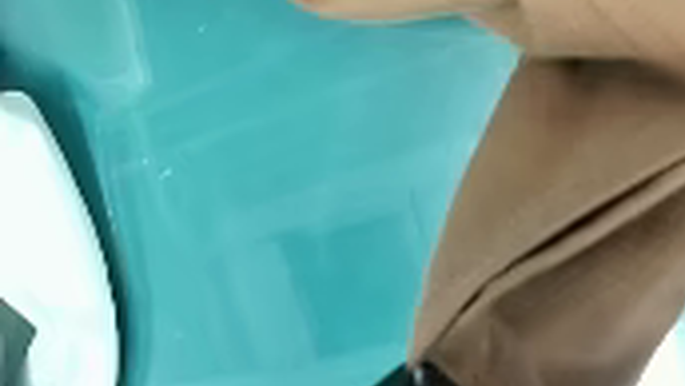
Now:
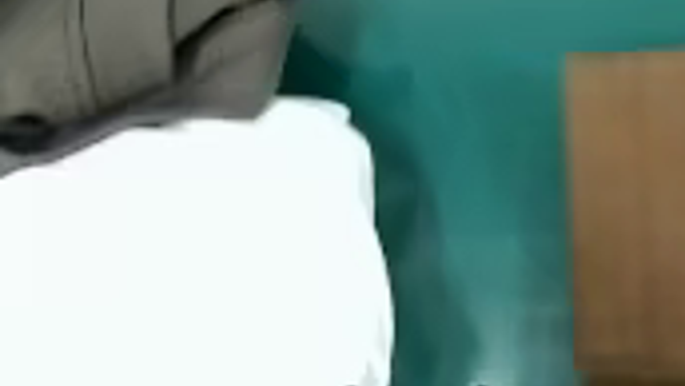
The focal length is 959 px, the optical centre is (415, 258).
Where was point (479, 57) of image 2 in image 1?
out of view
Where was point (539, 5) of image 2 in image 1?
out of view
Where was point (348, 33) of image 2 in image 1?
out of view
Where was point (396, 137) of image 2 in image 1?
out of view
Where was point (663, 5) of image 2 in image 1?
out of view
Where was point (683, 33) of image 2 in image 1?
out of view
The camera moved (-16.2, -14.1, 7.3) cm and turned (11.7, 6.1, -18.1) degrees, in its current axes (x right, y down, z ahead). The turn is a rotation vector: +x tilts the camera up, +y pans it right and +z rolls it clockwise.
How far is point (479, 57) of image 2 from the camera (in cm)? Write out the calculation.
Same point in image 1: out of view, so can't triangulate
Estimated depth ≈ 33.3 cm
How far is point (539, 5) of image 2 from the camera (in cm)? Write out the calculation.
Same point in image 1: out of view, so can't triangulate
Estimated depth ≈ 33.2 cm
